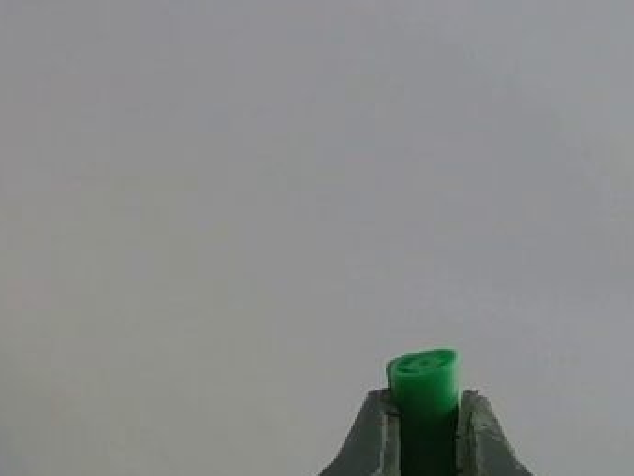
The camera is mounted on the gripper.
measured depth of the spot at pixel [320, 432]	75.5 centimeters
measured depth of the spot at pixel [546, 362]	73.5 centimeters
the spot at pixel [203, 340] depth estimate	76.9 centimeters
